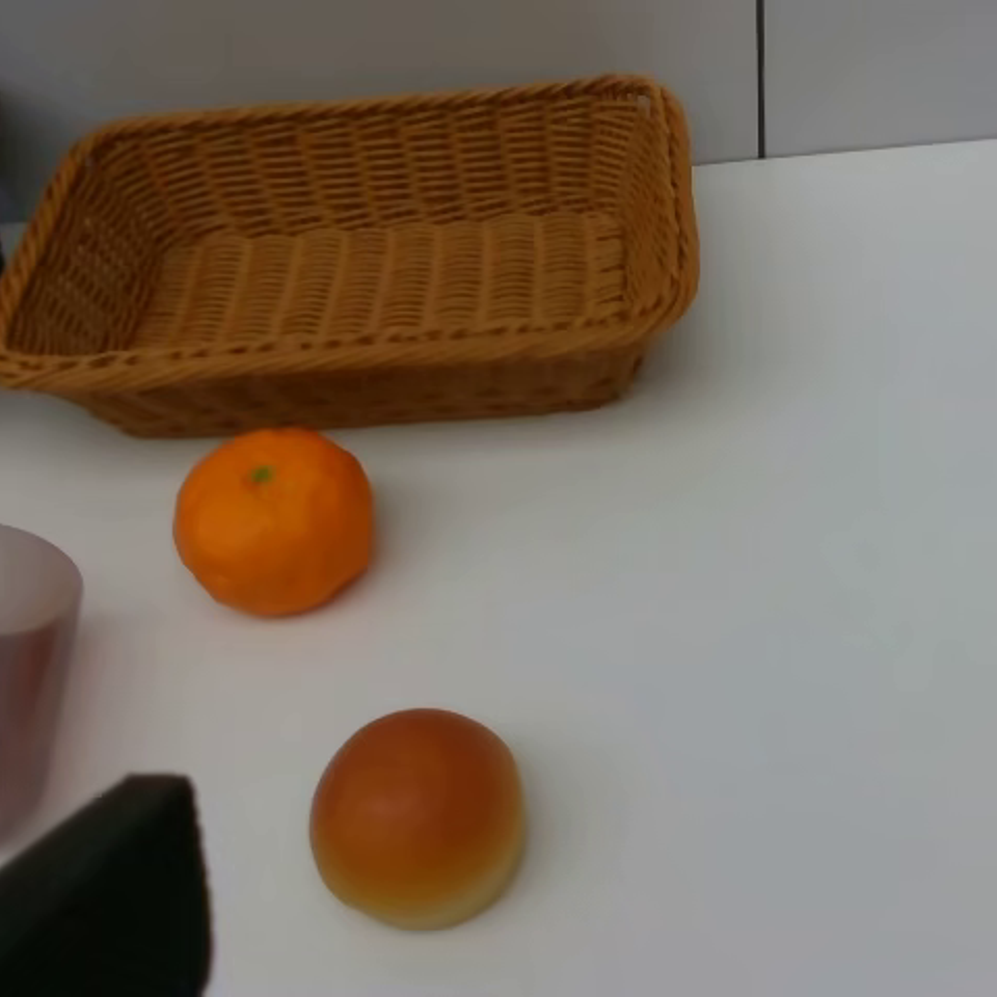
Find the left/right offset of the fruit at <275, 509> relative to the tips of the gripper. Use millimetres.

Probably 128 mm left.

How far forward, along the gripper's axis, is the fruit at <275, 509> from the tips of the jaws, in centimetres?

Something like 30.7 cm.

